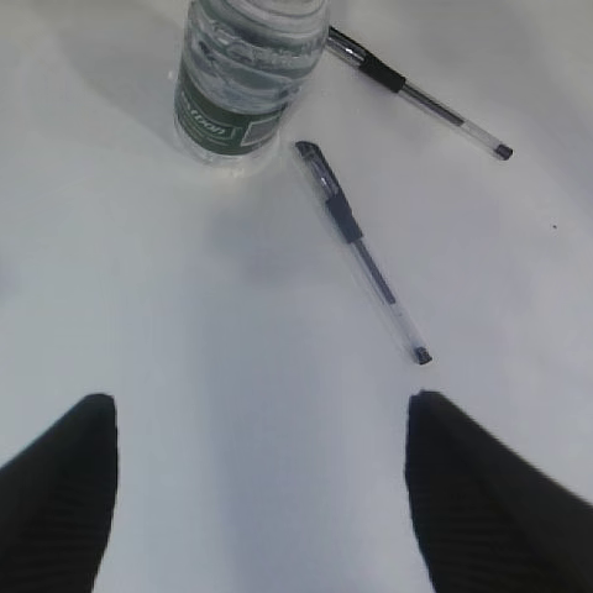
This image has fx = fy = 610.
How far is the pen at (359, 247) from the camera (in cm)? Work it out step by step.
Physical size ≈ 15.0 cm
Opposite edges: (303, 140), (422, 364)
Size in pixels = √((422 - 303)² + (364 - 140)²) = 254 px
Depth = focal length · physical size / size in pixels = 610 · 15.0 / 254 = 36.0 cm
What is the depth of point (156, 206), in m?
0.34
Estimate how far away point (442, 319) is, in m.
0.36
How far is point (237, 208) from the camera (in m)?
0.35
